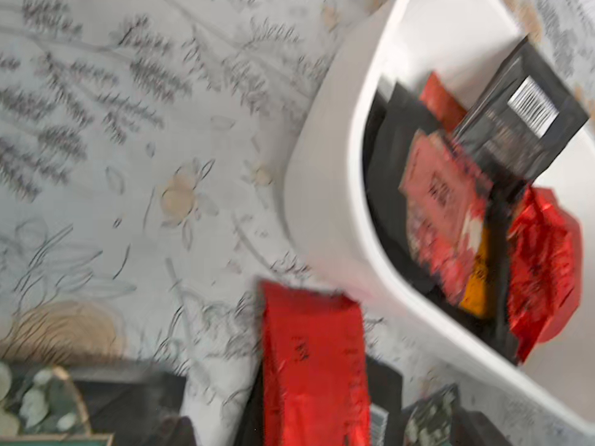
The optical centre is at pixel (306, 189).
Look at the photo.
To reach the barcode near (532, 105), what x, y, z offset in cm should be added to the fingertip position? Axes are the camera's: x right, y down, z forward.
(12.5, -10.0, 14.5)
